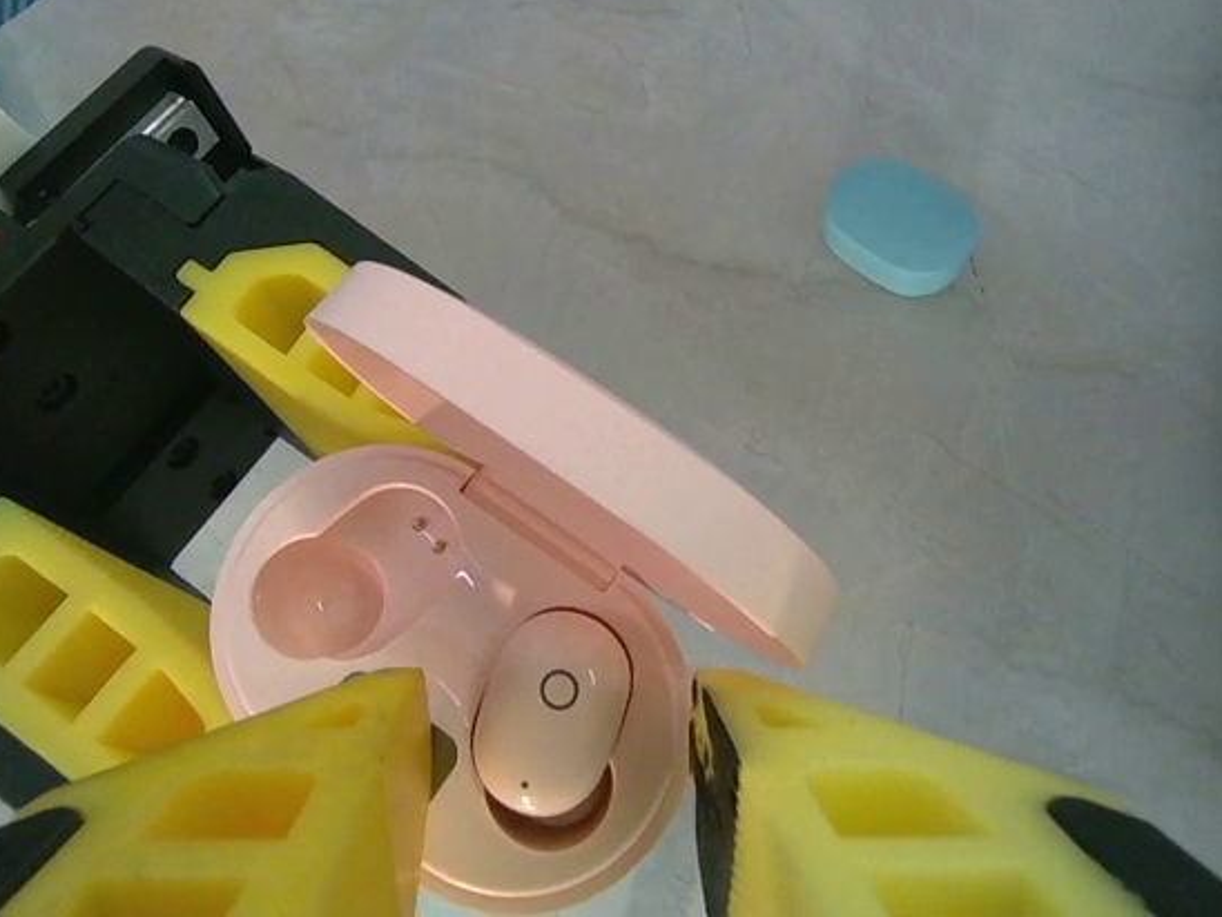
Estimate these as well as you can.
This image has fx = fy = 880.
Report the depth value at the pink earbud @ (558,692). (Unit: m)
0.096 meters
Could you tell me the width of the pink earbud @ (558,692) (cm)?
1.5 centimeters
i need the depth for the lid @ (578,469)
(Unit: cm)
7.0 centimeters
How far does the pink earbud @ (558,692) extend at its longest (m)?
0.022 meters
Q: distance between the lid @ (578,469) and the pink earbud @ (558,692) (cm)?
3.7 centimeters
